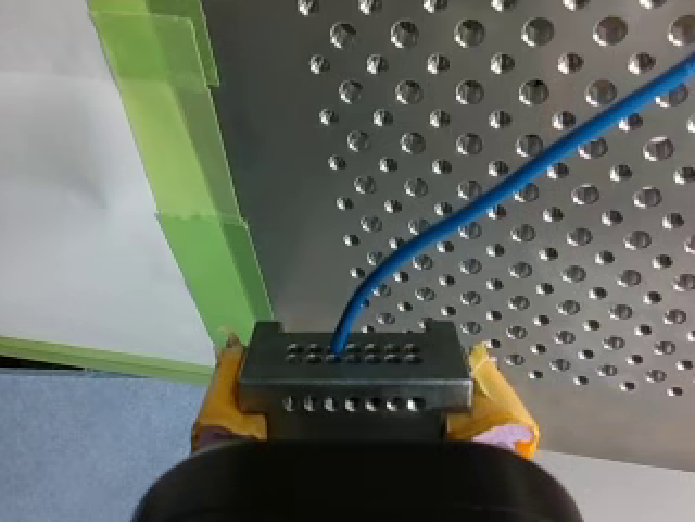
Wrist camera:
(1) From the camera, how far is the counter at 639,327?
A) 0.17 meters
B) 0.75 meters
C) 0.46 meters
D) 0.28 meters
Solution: D
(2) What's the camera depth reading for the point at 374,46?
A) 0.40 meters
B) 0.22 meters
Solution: B
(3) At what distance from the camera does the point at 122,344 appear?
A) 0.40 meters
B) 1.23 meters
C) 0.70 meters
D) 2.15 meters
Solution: A
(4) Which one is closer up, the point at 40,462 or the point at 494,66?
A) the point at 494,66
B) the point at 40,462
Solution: A
